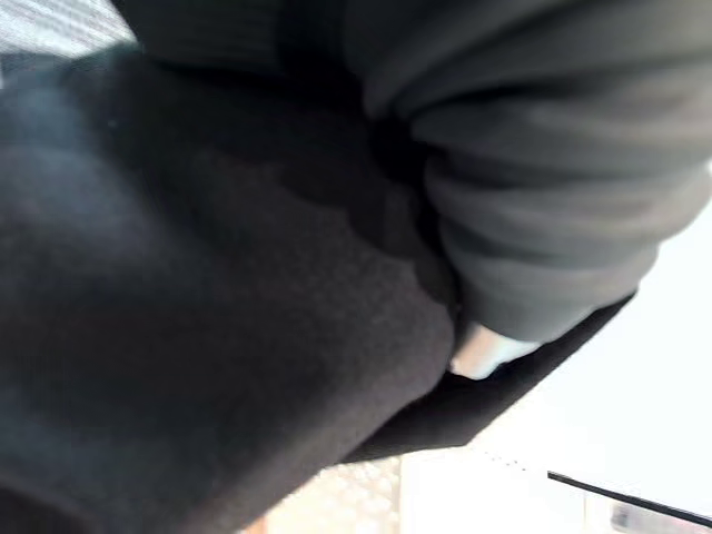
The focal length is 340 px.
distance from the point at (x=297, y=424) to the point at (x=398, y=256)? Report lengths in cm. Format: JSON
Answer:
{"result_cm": 3.9}
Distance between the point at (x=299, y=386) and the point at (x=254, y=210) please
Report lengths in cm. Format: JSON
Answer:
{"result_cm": 3.7}
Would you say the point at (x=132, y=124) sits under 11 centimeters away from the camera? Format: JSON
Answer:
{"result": true}
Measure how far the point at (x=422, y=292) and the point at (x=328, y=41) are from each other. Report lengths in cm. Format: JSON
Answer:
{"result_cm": 5.1}
